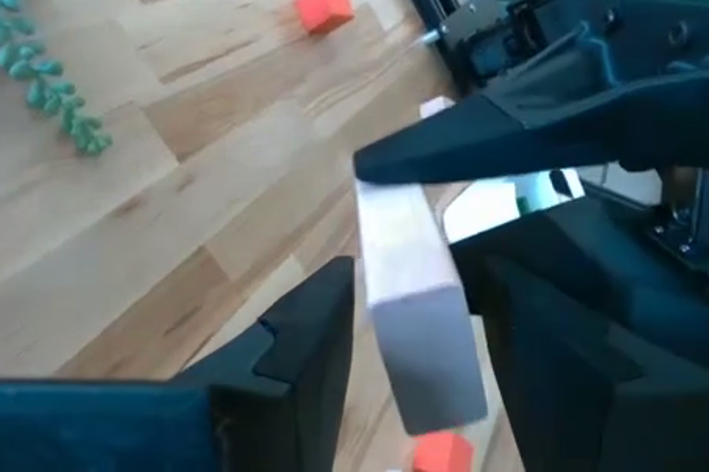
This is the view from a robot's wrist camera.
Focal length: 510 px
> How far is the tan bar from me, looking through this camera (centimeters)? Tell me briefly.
8 centimeters.
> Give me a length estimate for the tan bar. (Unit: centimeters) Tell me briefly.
Maybe 5 centimeters.
